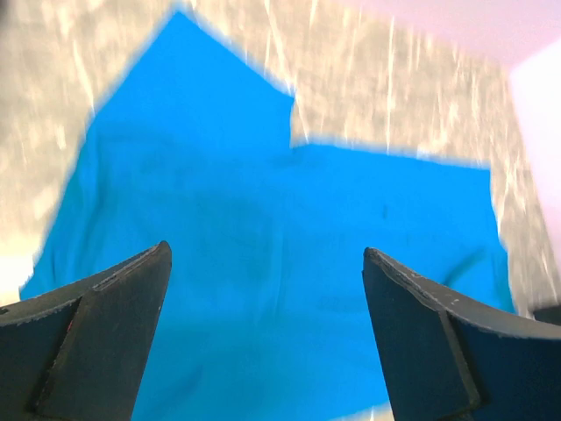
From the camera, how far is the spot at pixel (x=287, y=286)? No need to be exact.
around 0.36 meters
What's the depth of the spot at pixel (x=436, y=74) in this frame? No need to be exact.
around 0.59 meters
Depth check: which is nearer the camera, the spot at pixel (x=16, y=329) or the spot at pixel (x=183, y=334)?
the spot at pixel (x=16, y=329)
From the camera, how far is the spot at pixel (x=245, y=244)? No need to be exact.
around 0.35 meters
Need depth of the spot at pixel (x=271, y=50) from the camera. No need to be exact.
around 0.43 meters
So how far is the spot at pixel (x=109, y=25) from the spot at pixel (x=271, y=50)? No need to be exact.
around 0.18 meters
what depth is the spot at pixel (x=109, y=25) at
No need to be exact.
around 0.34 meters
